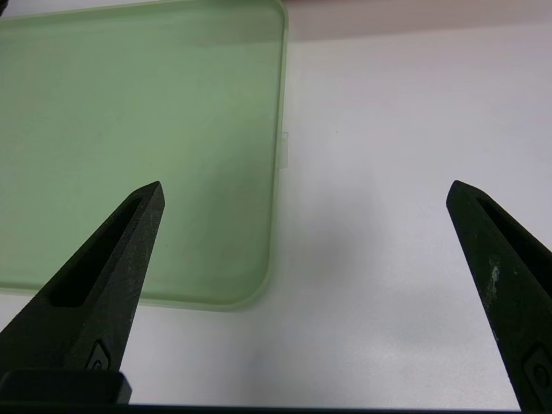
How far does the camera sit from the surface at (479, 255)? Don't use digits. -> ten centimetres
How far does the camera sit from the surface at (422, 45)? Don't use digits. -> thirty centimetres
How far does the camera sit from the surface at (329, 312)? Don't use digits. -> twenty-six centimetres
